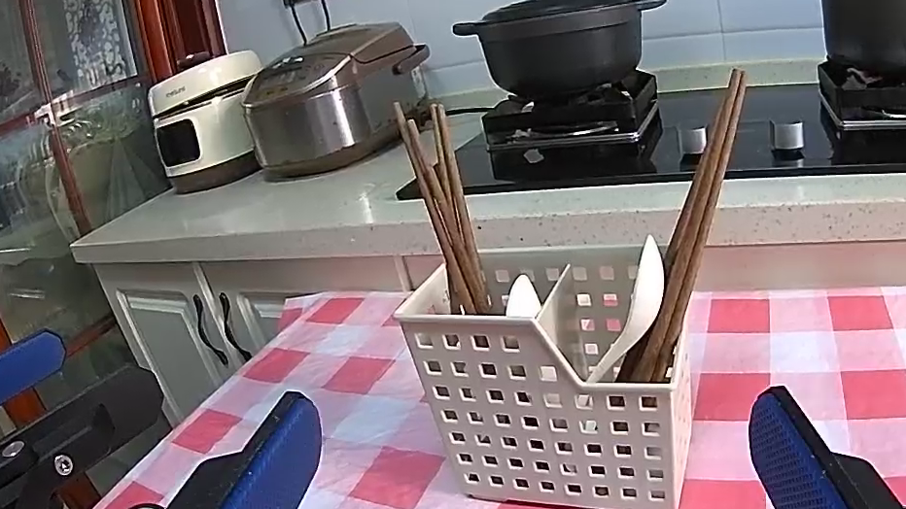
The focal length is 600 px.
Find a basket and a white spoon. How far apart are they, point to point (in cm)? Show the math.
Basket: at (530, 430), depth ≈ 32.5 cm
White spoon: at (648, 277), depth ≈ 30.5 cm
Gap in the image plane ≈ 10.7 cm
Depth gap = 32.5 - 30.5 = 2.0 cm
Distance = √(gap in the image plane² + depth gap²) = √(10.7² + 2.0²) = 10.9 cm
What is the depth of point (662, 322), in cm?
31.8
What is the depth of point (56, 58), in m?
1.012
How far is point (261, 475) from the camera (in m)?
0.090
